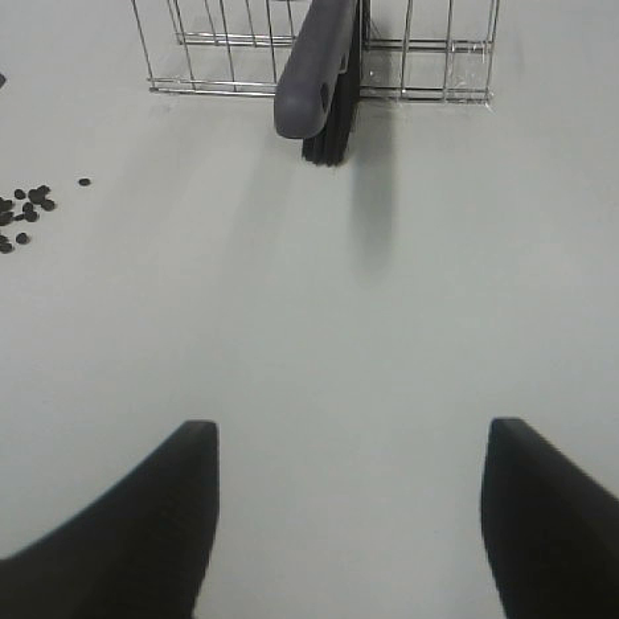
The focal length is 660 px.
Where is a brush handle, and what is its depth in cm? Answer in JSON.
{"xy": [320, 46], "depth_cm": 37.3}
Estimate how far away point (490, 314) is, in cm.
42.4
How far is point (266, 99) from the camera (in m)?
0.577
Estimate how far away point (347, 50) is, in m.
0.419
